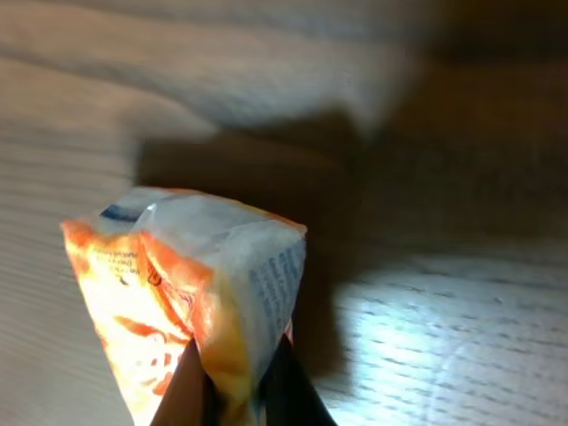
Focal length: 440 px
Prompt: Can you tell me whether point (548, 31) or point (423, 273) is closer to the camera? Reply in plain English.
Response: Pretty sure it's point (548, 31).

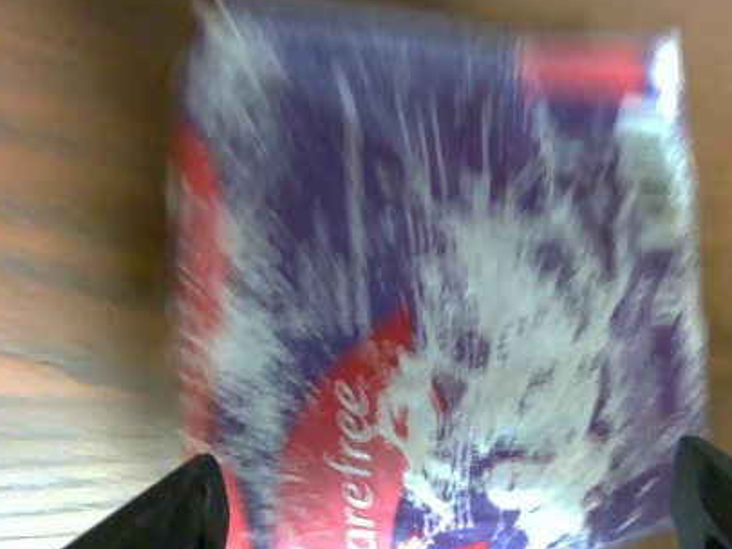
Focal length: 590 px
Prompt: Can you tell me whether point (711, 302) or point (147, 76) is closer to the camera? Reply in plain English.
Response: Pretty sure it's point (147, 76).

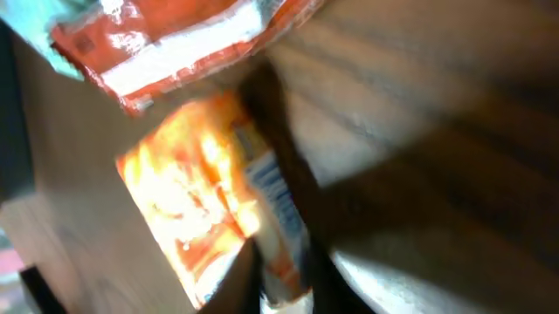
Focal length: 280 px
Prompt: Can you tell me whether point (171, 249) or point (472, 176) is closer to the camera? Reply in plain English.
Response: Pretty sure it's point (472, 176).

